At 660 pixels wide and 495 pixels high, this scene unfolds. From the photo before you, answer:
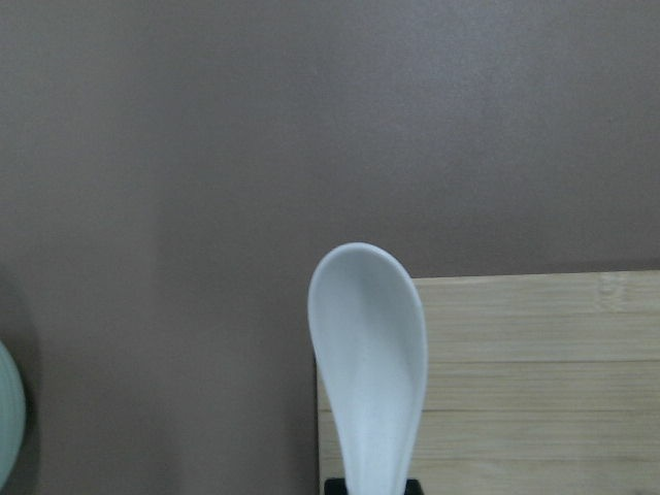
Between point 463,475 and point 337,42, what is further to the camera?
point 337,42

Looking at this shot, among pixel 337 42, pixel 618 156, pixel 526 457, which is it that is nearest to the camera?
pixel 526 457

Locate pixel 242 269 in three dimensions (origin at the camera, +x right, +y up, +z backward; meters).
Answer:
(-0.050, -0.013, -0.271)

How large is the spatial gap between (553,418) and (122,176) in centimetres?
27.2

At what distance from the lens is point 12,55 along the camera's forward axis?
1.000 feet

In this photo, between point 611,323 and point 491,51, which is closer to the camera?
point 611,323

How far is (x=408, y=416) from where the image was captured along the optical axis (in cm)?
15.0

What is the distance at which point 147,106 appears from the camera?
290mm

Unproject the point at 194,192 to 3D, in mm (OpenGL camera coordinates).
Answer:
(-80, 31, -280)

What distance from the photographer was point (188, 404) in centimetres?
26.5

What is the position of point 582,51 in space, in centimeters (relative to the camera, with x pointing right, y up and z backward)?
(13.9, 10.8, -26.4)

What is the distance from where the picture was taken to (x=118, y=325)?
275 millimetres

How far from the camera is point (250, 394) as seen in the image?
26.2 centimetres

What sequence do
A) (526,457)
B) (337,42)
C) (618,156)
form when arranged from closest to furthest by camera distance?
1. (526,457)
2. (618,156)
3. (337,42)

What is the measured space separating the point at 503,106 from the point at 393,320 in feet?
0.529

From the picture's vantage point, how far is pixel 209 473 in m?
0.260

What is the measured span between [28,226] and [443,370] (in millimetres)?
257

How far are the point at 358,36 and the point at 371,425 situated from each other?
8.74 inches

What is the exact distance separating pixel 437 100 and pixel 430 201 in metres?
0.058

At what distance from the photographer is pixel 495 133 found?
26.5cm

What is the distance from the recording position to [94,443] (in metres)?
0.269

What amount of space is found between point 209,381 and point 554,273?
195 mm

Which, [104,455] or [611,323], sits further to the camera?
[104,455]
